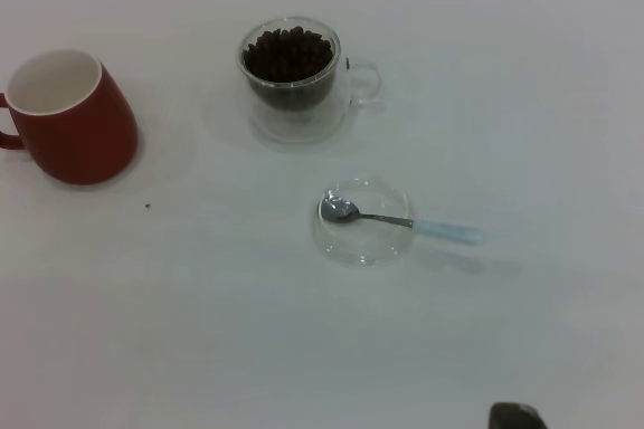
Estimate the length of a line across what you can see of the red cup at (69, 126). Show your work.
Real size ≈ 10.9 cm
Edge pixels: (69, 50), (69, 182)
Size in the image = 182 − 50 = 132 px
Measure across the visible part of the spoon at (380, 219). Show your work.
Real size ≈ 13.4 cm
Edge pixels: (321, 206), (479, 243)
Size in the image = √((479 − 321)² + (243 − 206)²) = 162 px
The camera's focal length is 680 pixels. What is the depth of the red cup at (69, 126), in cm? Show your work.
Depth = focal length × real size ÷ size in the image = 680 × 10.9 ÷ 132 = 56.2 cm
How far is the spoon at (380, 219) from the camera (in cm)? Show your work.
Depth = focal length × real size ÷ size in the image = 680 × 13.4 ÷ 162 = 56.2 cm
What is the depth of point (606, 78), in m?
0.645
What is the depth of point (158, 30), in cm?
70.7
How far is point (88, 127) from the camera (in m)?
0.553
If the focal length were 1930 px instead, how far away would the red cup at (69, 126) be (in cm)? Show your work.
Depth = focal length × real size ÷ size in the image = 1930 × 10.9 ÷ 132 = 159.4 cm
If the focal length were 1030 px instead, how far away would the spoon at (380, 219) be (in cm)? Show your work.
Depth = focal length × real size ÷ size in the image = 1030 × 13.4 ÷ 162 = 85.2 cm
